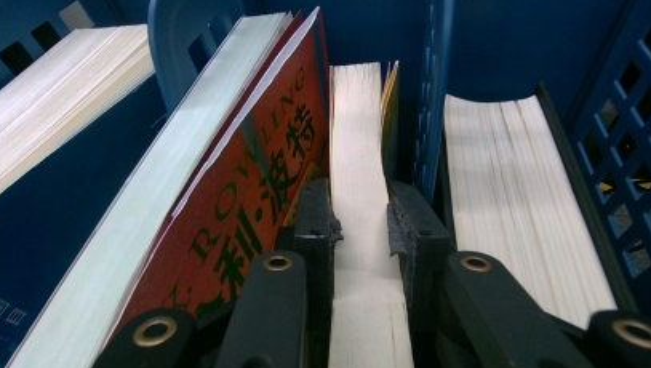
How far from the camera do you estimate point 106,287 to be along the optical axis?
73 mm

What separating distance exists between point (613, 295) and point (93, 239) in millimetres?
131

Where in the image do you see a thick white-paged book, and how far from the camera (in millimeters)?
(507,194), 115 millimeters

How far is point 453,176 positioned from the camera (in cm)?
12.2

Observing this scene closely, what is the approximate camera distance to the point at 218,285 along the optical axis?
95 mm

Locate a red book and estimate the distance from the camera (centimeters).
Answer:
(251,178), 11.5 centimeters

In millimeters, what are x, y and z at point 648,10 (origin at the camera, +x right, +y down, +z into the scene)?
(124, -67, 134)

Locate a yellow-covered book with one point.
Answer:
[357,130]

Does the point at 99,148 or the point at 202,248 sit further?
the point at 99,148

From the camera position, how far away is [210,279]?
0.096 meters

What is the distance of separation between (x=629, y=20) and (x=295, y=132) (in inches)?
5.74

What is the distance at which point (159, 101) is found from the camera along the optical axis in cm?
13.5

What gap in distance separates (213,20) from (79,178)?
7.6cm

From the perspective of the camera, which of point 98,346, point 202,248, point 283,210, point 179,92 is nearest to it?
point 98,346

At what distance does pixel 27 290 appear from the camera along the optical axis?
10.6cm

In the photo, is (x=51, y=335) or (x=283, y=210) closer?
(x=51, y=335)

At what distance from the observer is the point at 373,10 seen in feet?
0.541

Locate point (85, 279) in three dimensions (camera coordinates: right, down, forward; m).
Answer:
(-0.052, 0.021, 0.075)

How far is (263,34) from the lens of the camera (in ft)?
0.460

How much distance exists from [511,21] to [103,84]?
172 mm
